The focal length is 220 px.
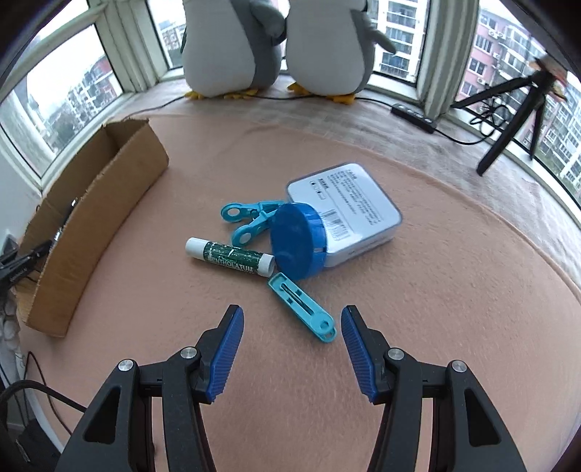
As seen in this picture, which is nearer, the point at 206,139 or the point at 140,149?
the point at 140,149

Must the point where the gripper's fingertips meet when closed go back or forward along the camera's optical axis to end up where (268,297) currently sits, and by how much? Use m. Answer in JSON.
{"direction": "forward", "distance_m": 0.025}

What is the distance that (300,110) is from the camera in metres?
0.258

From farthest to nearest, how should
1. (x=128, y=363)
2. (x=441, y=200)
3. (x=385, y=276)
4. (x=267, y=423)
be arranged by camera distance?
(x=441, y=200), (x=385, y=276), (x=267, y=423), (x=128, y=363)

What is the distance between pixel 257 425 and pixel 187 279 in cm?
12.2

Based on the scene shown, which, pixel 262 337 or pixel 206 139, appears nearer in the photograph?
pixel 262 337

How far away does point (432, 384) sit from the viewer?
2.39 inches

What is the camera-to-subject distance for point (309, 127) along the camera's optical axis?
0.237 meters

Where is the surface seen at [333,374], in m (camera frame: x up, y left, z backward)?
(-0.080, -0.027, -0.128)

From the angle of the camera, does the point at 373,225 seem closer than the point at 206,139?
Yes

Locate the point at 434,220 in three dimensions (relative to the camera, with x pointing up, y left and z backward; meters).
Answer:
(0.028, -0.128, -0.171)

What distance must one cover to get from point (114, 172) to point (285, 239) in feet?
0.591

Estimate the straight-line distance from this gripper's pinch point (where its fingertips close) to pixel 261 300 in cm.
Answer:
3.3

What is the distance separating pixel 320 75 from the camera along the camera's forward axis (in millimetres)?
227

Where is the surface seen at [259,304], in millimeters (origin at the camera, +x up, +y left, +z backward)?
(-36, 23, -152)

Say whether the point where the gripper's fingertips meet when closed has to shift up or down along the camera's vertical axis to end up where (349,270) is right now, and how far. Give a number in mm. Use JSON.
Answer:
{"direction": "up", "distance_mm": 23}

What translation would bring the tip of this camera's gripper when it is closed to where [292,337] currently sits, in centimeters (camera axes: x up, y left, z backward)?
(-2.0, 0.0, -1.2)

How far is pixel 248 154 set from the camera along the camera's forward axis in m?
0.220

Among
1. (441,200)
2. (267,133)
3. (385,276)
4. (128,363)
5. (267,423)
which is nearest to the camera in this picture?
(128,363)

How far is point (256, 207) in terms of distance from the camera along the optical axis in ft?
0.563

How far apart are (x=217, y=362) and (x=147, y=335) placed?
0.118 metres

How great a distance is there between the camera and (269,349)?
13.8 cm

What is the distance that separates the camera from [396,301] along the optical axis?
14.5cm

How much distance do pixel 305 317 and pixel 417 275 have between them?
0.094 m

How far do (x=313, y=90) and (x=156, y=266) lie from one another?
0.299 metres

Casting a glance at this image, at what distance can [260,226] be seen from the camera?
166mm

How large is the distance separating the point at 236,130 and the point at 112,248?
0.665ft
